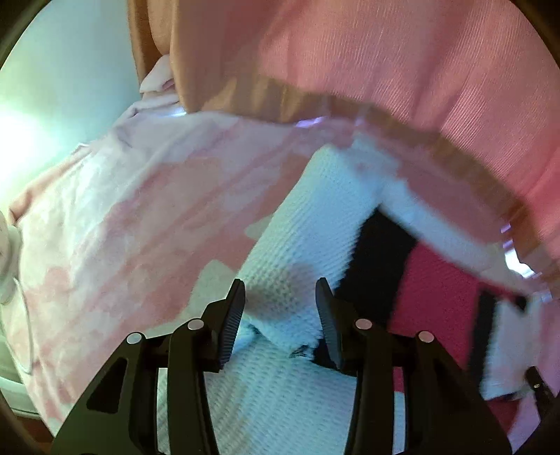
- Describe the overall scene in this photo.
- A crumpled heap of cloth, with pale bluish-white areas and dark and deep red sections, lies on a pinkish fabric-covered surface. More pinkish fabric rises behind it, and a bright, pale area shows at the left. Two dark gripper fingers reach in from the bottom edge.
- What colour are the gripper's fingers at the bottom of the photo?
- Black or very dark grey
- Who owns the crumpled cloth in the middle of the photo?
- Can't tell from the photo.
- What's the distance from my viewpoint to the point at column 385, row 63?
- 16.6 cm
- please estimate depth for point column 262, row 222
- 18.8 cm
